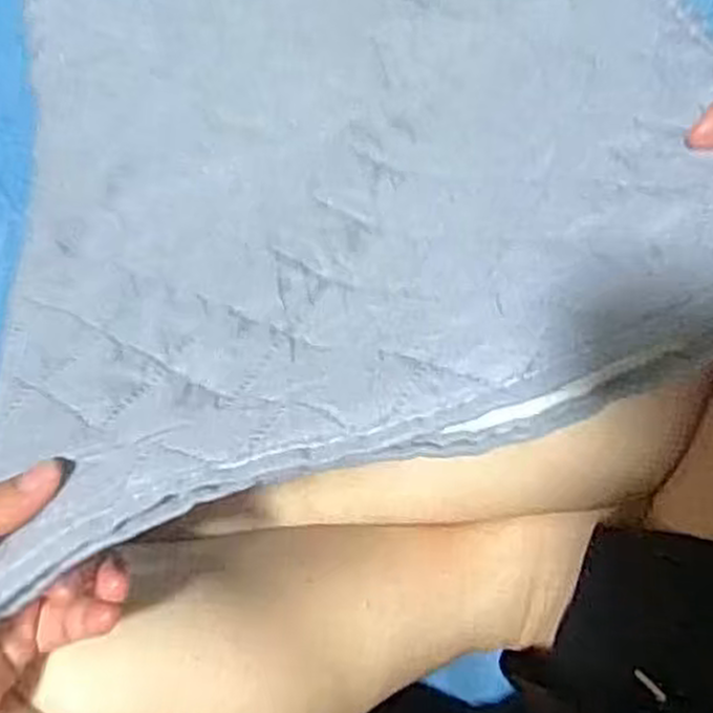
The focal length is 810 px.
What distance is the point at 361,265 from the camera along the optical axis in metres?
0.36

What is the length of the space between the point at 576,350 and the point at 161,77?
322mm

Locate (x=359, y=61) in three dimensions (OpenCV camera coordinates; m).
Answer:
(0.002, -0.166, 0.434)

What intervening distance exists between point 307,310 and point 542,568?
213mm

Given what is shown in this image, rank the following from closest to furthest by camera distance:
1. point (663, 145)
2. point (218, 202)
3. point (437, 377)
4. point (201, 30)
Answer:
point (437, 377) → point (663, 145) → point (218, 202) → point (201, 30)

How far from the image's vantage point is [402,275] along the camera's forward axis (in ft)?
1.15

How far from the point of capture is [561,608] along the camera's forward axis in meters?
0.46

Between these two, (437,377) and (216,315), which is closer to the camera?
(437,377)

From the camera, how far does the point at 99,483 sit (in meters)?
0.30

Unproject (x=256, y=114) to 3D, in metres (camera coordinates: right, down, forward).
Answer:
(-0.056, -0.137, 0.439)

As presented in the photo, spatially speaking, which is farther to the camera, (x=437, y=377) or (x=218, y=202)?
(x=218, y=202)

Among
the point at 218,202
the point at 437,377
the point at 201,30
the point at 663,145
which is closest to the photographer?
the point at 437,377

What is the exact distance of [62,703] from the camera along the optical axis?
0.37 m

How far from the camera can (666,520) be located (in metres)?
0.42

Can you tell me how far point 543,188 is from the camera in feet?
1.12

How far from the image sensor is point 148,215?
1.361ft

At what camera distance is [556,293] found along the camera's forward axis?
296 millimetres

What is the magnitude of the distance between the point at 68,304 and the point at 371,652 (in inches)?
9.01

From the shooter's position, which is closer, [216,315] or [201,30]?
[216,315]

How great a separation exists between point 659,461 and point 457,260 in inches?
6.19

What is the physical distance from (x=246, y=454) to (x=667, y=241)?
168 millimetres

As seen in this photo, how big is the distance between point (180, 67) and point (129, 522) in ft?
0.98

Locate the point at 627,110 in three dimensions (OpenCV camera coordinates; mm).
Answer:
(120, -109, 345)
